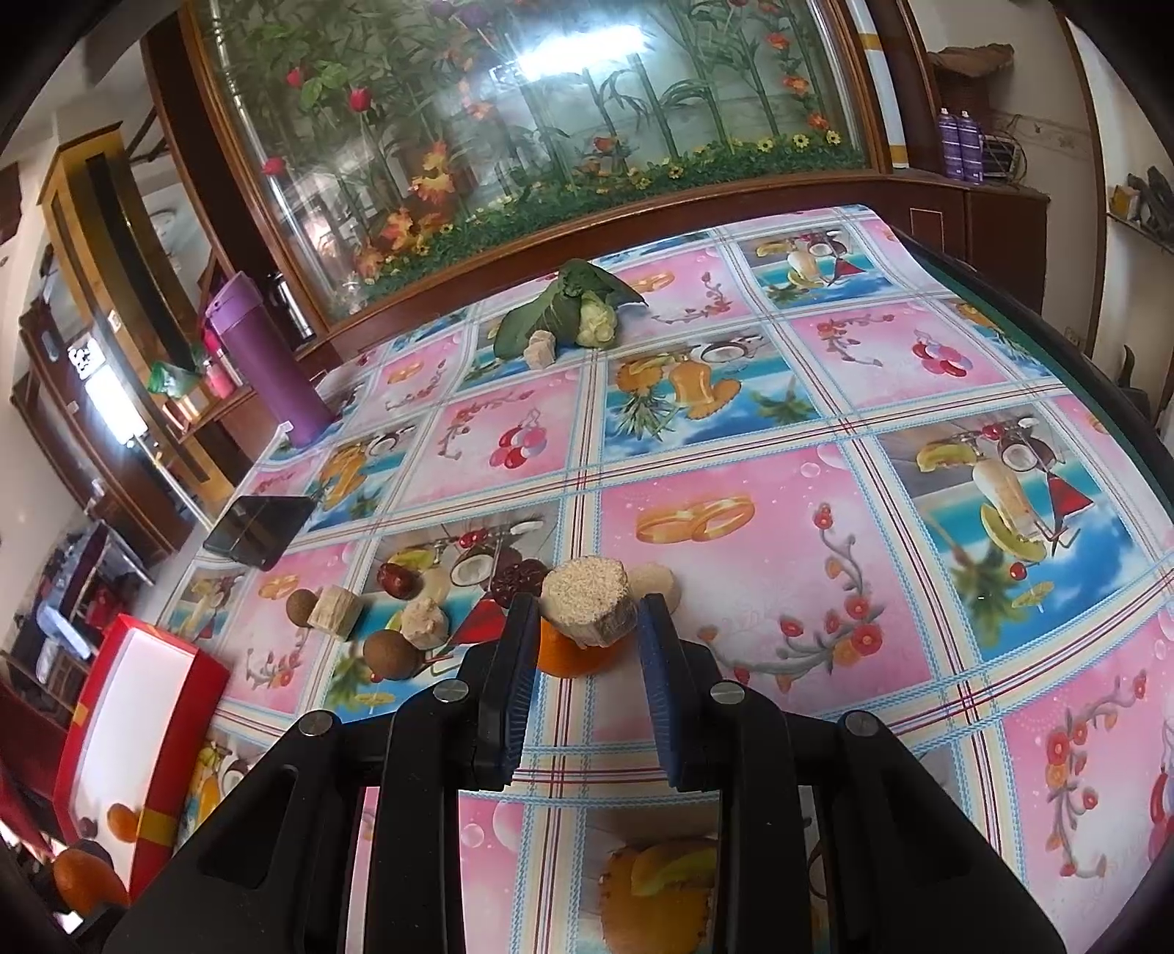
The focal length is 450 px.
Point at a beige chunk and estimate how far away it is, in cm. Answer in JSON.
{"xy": [588, 604], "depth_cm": 11.8}
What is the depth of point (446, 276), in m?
1.14
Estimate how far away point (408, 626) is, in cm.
18.9
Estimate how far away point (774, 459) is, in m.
0.21
